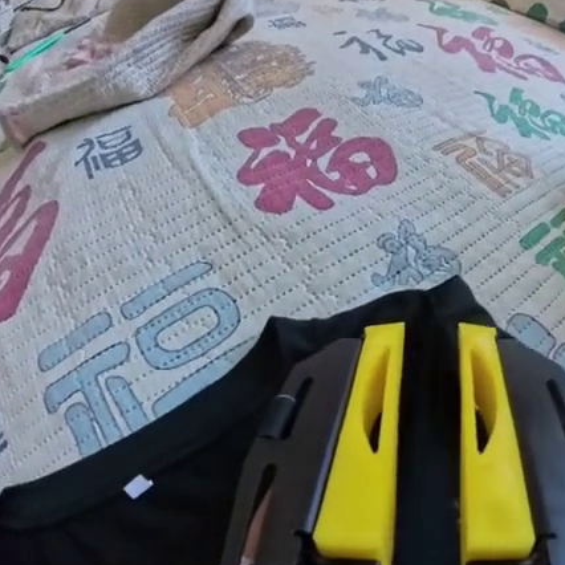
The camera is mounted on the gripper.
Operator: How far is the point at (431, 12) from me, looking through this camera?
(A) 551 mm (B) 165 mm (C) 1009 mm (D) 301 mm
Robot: (A) 551 mm
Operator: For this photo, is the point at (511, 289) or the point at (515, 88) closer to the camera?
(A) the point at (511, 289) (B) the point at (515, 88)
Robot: (A) the point at (511, 289)
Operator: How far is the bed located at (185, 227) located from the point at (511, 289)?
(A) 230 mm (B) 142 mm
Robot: (A) 230 mm
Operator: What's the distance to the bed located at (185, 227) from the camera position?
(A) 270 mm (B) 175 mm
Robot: (A) 270 mm
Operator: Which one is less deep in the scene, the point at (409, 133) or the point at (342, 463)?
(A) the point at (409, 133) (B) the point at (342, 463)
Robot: (B) the point at (342, 463)
